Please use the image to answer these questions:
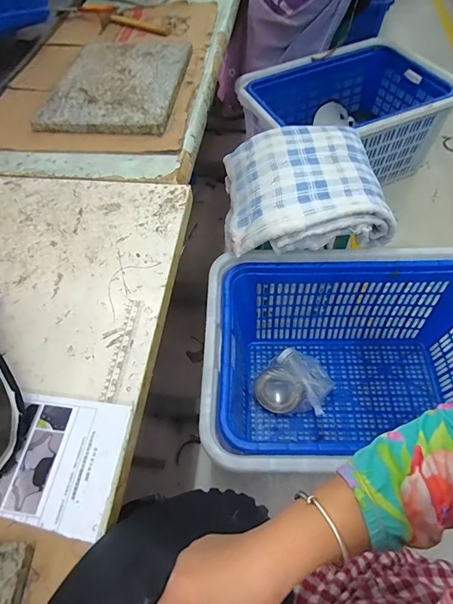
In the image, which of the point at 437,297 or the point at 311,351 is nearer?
the point at 437,297

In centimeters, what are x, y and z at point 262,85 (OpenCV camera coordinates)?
(15.5, -93.2, 161.7)

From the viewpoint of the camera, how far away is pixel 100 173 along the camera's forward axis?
2.484ft

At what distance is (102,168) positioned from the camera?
76.6 cm

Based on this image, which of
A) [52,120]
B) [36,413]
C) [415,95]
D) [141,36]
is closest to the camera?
[36,413]

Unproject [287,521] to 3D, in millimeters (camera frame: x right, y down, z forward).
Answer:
(50, 177, 304)

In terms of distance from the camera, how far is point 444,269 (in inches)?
41.05

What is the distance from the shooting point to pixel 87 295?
0.59m

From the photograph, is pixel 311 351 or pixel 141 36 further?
pixel 311 351

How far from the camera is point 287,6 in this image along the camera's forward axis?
156.4 centimetres

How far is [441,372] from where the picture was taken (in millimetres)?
1216

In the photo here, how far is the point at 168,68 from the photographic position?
3.060 ft

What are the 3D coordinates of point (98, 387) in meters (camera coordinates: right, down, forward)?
(-0.174, 0.116, 0.510)

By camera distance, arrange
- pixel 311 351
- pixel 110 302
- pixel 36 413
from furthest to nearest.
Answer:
pixel 311 351
pixel 110 302
pixel 36 413

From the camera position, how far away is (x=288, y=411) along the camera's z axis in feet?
3.81

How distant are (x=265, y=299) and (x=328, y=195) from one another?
365 mm

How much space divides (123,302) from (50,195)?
0.31 m

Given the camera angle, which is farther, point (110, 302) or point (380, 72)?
point (380, 72)

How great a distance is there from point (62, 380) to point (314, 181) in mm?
811

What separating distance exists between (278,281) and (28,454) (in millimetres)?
793

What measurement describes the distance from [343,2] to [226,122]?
2.400 feet

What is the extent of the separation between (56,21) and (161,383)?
1.18 m

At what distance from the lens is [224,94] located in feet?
6.33
